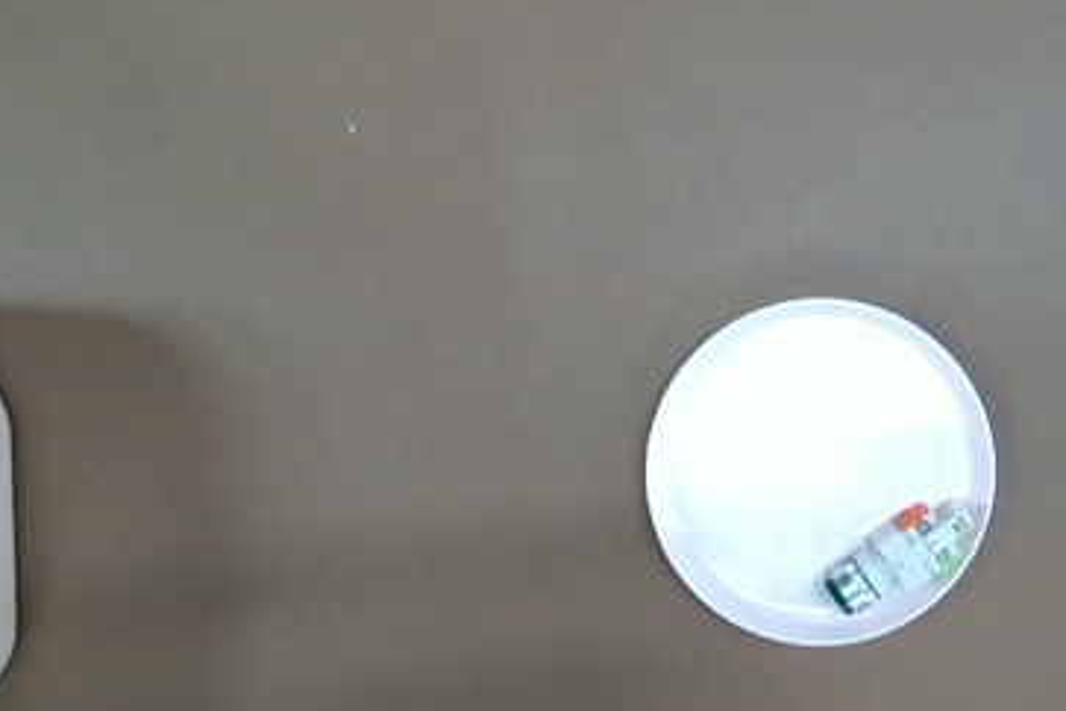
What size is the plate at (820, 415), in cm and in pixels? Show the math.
Real span ≈ 18.4 cm
Edges: (647, 471), (994, 471)
Span in pixels = 994 - 647 = 347 px
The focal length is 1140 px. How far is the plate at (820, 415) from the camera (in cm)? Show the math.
Depth = focal length * real span / span in pixels = 1140 * 18.4 / 347 = 60.4 cm
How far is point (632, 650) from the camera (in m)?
0.630
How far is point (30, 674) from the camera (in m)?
0.642
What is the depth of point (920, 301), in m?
0.610
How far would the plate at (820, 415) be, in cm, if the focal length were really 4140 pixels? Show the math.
Depth = focal length * real span / span in pixels = 4140 * 18.4 / 347 = 219.5 cm
